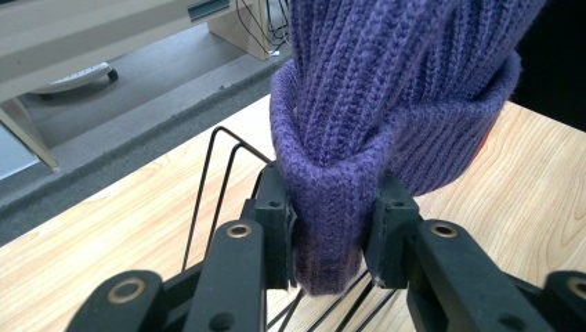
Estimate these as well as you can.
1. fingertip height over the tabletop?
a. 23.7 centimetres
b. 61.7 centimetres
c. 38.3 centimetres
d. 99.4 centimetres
a
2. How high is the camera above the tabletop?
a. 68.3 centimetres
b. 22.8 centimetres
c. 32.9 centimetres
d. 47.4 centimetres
c
